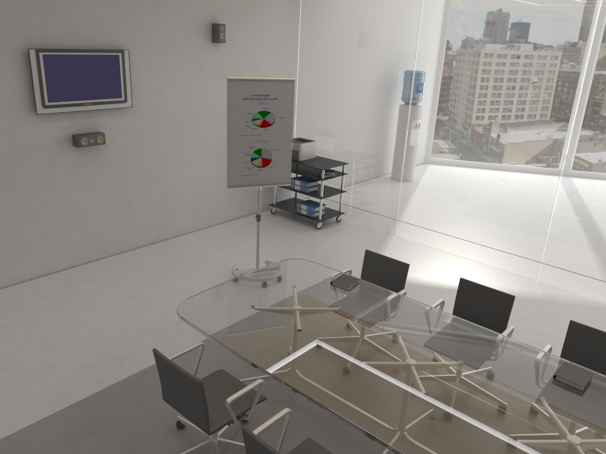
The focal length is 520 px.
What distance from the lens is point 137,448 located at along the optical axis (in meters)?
3.30

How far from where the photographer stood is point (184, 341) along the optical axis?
14.6 feet

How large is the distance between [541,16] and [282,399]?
4.48 metres

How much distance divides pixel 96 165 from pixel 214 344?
2.47 metres

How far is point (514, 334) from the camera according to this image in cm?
482

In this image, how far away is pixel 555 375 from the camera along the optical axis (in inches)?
117

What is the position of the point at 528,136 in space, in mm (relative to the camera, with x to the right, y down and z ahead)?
(2417, -969, 5634)

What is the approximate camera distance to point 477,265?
6278 mm

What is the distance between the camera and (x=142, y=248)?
6248 mm

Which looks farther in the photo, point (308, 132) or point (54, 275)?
point (308, 132)

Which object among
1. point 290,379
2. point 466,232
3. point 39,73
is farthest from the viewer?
point 466,232

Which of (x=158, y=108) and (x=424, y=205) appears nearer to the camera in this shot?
(x=158, y=108)

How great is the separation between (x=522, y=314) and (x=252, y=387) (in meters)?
3.35

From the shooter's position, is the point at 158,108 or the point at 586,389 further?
the point at 158,108

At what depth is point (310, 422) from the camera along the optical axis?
11.8 feet

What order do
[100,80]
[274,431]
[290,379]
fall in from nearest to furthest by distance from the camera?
[290,379], [274,431], [100,80]

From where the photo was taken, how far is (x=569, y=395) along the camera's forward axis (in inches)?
113

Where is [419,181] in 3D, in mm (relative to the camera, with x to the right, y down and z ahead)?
(1475, -579, 6622)

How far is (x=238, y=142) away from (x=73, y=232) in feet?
6.85

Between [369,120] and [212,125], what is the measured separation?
204 cm

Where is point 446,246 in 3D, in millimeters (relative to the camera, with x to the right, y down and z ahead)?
(1802, 249, 6590)

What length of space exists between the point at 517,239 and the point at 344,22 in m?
3.49

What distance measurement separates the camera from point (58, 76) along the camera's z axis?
4.98 m
